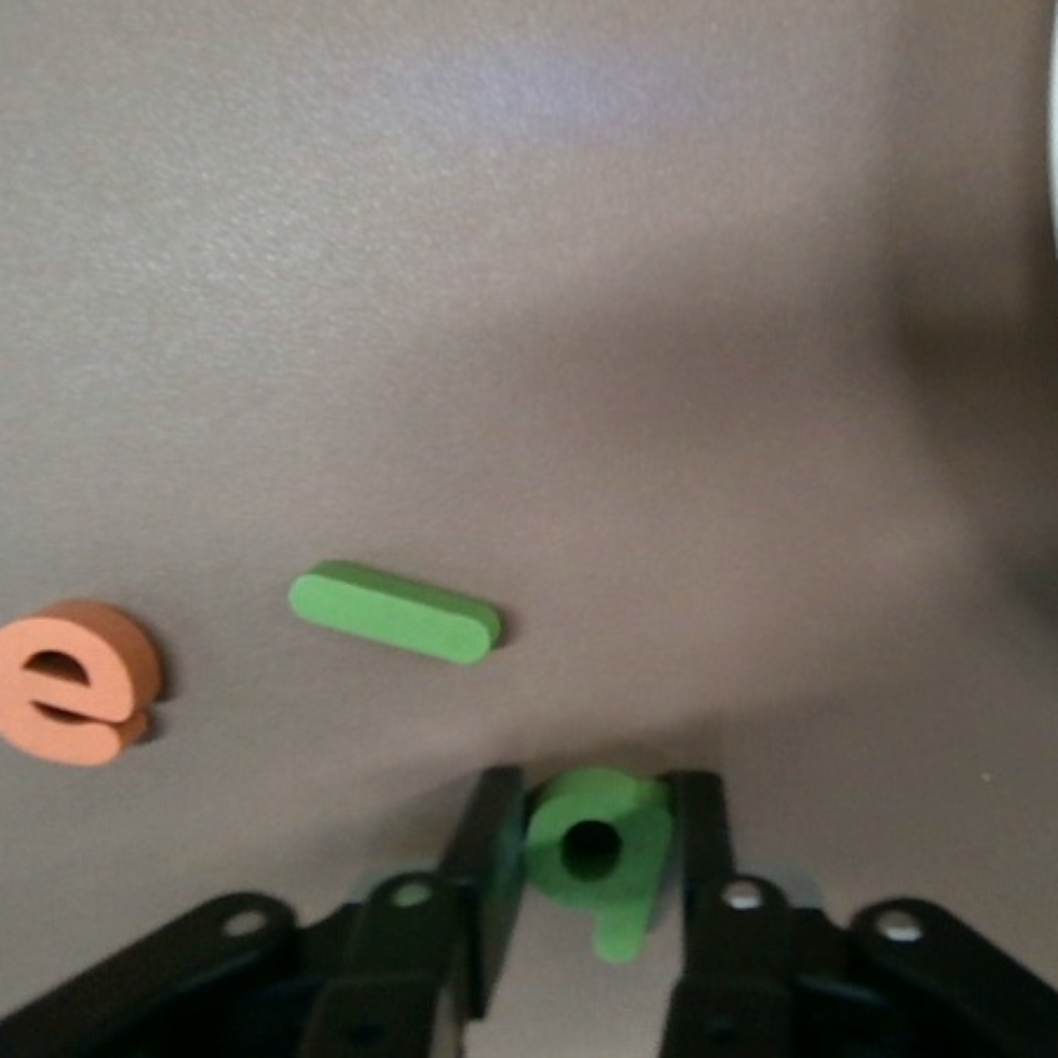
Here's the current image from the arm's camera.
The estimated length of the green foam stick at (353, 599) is 3.2 centimetres.
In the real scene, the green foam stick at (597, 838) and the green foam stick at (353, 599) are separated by 5.8 centimetres, point to point.
